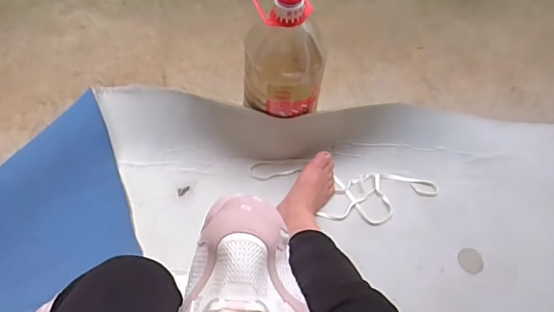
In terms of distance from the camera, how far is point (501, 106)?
3.403 feet

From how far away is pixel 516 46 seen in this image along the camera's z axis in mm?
1153

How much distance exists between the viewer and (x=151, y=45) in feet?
3.587

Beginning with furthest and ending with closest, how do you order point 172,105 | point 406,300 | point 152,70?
point 152,70 > point 172,105 > point 406,300

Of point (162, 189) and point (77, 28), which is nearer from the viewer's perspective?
point (162, 189)

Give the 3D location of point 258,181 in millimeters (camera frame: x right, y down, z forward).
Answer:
(-36, 52, 905)

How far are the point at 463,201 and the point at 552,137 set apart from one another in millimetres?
255

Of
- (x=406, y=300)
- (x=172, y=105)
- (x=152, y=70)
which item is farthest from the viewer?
(x=152, y=70)

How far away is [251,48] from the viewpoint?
0.783 m

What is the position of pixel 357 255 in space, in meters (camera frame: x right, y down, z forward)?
(0.148, 0.184, 0.832)

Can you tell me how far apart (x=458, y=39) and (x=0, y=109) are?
1.111 meters

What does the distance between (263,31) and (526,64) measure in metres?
0.730

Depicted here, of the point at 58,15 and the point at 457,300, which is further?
the point at 58,15

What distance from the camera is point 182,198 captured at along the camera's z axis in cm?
87.1

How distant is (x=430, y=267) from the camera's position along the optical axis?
0.834 m

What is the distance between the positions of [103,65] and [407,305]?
83.2cm

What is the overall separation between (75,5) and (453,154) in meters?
1.008

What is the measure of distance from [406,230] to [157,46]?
2.342ft

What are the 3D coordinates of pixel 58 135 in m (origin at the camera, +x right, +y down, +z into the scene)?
(-0.416, -0.039, 0.860)

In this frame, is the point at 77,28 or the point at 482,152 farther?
the point at 77,28

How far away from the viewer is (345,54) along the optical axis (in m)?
1.128

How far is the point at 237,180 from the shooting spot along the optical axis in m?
0.901

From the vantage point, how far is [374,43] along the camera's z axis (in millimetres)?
1169
